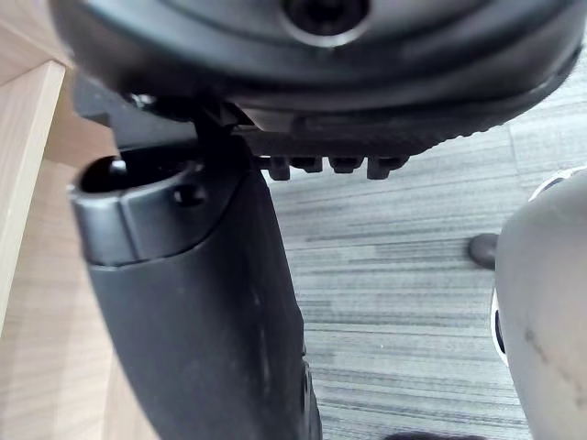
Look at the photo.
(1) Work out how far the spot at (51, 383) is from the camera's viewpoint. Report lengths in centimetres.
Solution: Depth: 54.1 cm.
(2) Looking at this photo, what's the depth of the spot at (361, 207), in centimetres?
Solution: Roughly 62.5 cm.
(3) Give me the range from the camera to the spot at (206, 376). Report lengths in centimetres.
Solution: The camera is 6.2 cm from the spot at (206, 376).
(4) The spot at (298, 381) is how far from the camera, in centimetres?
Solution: It's 8.3 cm away.
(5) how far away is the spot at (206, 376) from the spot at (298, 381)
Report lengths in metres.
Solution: Roughly 0.032 m.
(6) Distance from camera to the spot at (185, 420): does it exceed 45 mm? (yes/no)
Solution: Yes.
